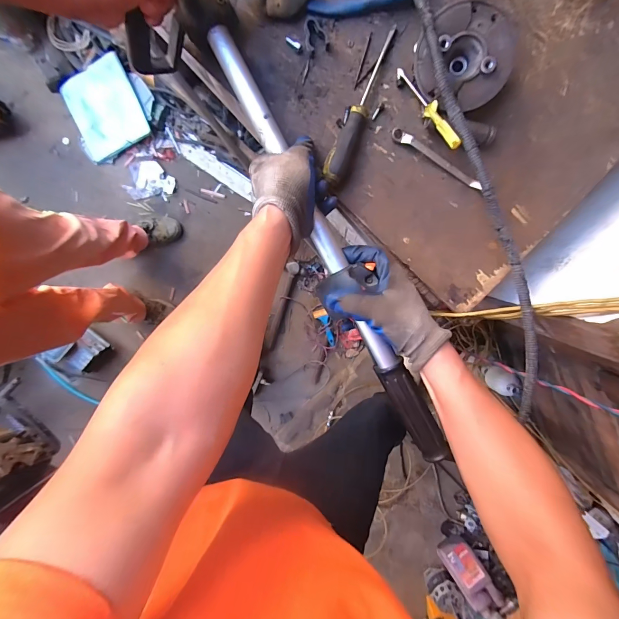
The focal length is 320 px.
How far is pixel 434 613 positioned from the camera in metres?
1.269

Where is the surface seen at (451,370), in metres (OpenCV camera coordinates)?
(0.147, 0.063, 0.332)

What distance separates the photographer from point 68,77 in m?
1.101

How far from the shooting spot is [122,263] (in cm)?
128.6

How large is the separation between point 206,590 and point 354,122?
1.462 ft

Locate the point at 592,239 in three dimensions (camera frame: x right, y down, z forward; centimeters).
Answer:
(38.9, -9.6, 44.1)

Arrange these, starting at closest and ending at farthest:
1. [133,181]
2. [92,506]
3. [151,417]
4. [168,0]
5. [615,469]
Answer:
[92,506], [151,417], [168,0], [615,469], [133,181]

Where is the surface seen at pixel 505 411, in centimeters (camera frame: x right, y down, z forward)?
(19.6, 10.2, 32.1)

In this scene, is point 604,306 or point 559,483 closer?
point 559,483

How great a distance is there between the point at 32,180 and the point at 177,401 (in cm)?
145.8

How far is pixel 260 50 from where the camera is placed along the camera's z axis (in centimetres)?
38.4

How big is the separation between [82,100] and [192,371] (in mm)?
1372

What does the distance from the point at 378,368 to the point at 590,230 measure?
37.0 centimetres

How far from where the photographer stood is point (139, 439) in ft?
0.652

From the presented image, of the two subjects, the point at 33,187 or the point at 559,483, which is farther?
the point at 33,187

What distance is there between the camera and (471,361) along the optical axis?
1.140 m

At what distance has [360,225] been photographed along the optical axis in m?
0.415

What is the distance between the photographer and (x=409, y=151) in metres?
0.393

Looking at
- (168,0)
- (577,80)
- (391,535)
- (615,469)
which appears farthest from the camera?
(391,535)

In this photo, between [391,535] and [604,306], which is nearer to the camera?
[604,306]

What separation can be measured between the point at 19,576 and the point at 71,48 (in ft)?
5.121

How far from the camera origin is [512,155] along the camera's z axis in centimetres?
39.4

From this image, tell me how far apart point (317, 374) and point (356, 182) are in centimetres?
96.8
